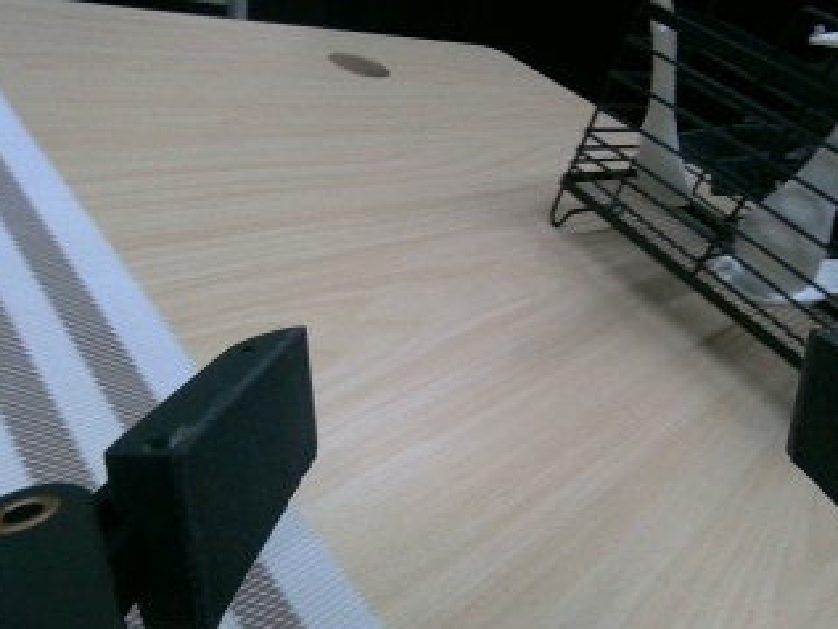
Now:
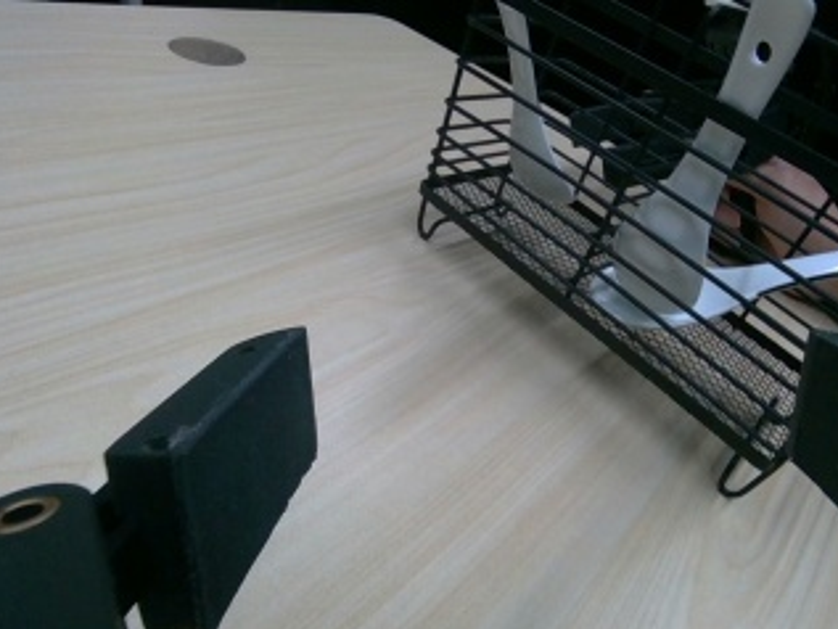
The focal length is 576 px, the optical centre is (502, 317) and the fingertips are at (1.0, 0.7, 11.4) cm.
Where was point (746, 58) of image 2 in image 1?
out of view
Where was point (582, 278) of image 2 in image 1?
[710, 259]
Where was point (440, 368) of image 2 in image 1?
[582, 325]
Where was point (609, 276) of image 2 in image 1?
[733, 258]
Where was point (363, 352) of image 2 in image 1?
[521, 304]
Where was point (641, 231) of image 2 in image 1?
[772, 214]
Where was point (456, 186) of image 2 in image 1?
[587, 183]
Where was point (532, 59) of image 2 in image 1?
[679, 72]
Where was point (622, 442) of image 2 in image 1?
[739, 401]
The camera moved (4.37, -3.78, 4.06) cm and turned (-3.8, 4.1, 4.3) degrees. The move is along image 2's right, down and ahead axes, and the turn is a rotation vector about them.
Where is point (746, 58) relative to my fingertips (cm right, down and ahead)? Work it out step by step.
Same point in image 1: out of view, so can't triangulate
Estimated depth ≈ 17.0 cm
Right of the camera = (x - centre x) × depth / focal length = (746 - 502) × 17.0 / 576 = 7.2 cm
Down from the camera = (y - centre y) × depth / focal length = (58 - 317) × 17.0 / 576 = -7.6 cm
Offset = (right, down, depth) - fingertips = (7.2, -7.6, 17.0) - (1.0, 0.7, 11.4) = (6.2, -8.3, 5.6) cm
Between the fingers? no
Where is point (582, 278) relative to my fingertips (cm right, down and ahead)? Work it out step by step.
Same point in image 1: (710, 259)
Lens distortion: small
With the camera's turn undone = (710, 259) rotated by (3.8, -4.1, -4.3) degrees = (660, 208)
Shift in x = 660 - 582 = 78 px
Pixels from centre = 660 - 502 = 158 px
Depth = (focal length × move right - pixels from centre × move ahead) / shift = (576 × 4.37 - 158 × 4.06) / 78 = (2517.12 - 641.48) / 78 = 1875.64 / 78 = 24.0 cm
Right of the camera = (x - centre x) × depth / focal length = (582 - 502) × 24.0 / 576 = 3.3 cm
Down from the camera = (y - centre y) × depth / focal length = (278 - 317) × 24.0 / 576 = -1.6 cm
Offset = (right, down, depth) - fingertips = (3.3, -1.6, 24.0) - (1.0, 0.7, 11.4) = (2.3, -2.3, 12.6) cm
Between the fingers? no
